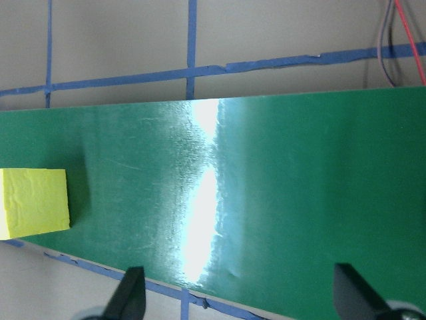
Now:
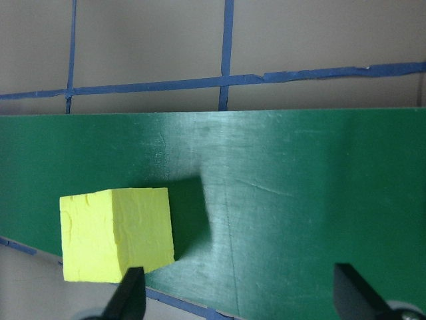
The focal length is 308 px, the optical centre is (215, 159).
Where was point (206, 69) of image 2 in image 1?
[173, 61]
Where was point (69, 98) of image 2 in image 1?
[48, 93]
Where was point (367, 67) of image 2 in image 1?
[318, 55]
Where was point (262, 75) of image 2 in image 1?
[224, 66]
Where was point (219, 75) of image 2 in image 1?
[186, 67]
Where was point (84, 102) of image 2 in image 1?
[62, 97]
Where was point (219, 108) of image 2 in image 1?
[186, 97]
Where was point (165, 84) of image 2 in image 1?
[136, 77]
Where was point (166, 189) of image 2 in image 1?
moved
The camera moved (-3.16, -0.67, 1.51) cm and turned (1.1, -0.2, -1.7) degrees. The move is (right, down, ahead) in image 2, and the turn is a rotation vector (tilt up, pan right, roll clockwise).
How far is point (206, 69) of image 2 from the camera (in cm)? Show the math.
In image 1: (173, 61)
Lens distortion: small
Without the rotation = (173, 61) rotated by (-1.1, 0.2, 1.7) degrees = (177, 66)
Shift in x = 177 − 206 = -29 px
Pixels from centre = 177 − 215 = -38 px
Depth = (focal length × move right − pixels from centre × move ahead) / shift = (308 × (-3.16) − (-38) × 1.51) / (-29) = (-973.28 − (-57.38)) / (-29) = -915.9 / (-29) = 31.6 cm
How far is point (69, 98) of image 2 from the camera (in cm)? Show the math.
In image 1: (48, 93)
Lens distortion: small
Without the rotation = (48, 93) rotated by (-1.1, 0.2, 1.7) degrees = (52, 94)
Shift in x = 52 − 69 = -17 px
Pixels from centre = 52 − 215 = -163 px
Depth = (focal length × move right − pixels from centre × move ahead) / shift = (308 × (-3.16) − (-163) × 1.51) / (-17) = (-973.28 − (-246.13)) / (-17) = -727.15 / (-17) = 42.8 cm
